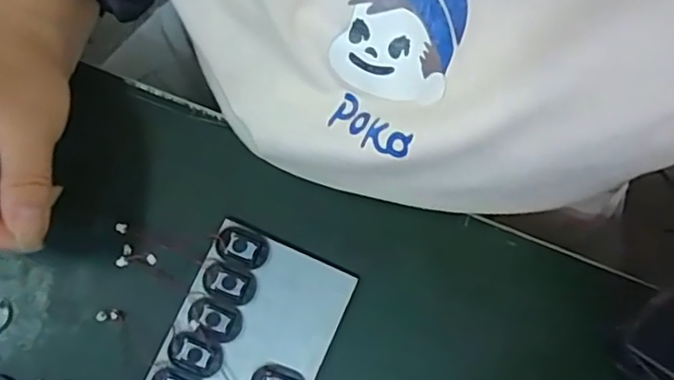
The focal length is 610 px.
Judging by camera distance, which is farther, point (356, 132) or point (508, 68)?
point (356, 132)

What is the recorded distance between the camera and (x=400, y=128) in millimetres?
252

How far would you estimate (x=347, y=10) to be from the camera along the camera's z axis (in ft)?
0.849

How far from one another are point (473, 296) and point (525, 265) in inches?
1.31

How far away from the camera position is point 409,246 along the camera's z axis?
1.105ft

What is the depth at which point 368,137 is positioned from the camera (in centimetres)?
26.4

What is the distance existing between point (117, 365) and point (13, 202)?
10.2 centimetres

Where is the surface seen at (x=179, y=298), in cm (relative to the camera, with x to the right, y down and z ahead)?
(-8.4, 5.8, 32.5)

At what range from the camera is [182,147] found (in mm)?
345

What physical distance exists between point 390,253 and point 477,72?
139 millimetres

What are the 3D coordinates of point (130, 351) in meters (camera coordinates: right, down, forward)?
(-0.108, 0.085, 0.320)

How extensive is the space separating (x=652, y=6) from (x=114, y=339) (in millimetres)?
286

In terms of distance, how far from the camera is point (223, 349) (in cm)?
31.6

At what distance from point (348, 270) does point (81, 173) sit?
0.508 feet

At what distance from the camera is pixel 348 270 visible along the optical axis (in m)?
0.332

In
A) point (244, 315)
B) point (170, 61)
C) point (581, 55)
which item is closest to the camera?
point (581, 55)

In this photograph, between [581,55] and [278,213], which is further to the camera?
[278,213]

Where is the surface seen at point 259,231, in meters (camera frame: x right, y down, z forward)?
(-0.042, 0.022, 0.331)

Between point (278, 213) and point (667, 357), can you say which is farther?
point (278, 213)

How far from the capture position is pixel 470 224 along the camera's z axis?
339 mm

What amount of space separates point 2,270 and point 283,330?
15.8 cm

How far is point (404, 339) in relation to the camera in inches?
12.94

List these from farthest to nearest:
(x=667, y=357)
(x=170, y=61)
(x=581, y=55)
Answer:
(x=170, y=61) > (x=667, y=357) > (x=581, y=55)
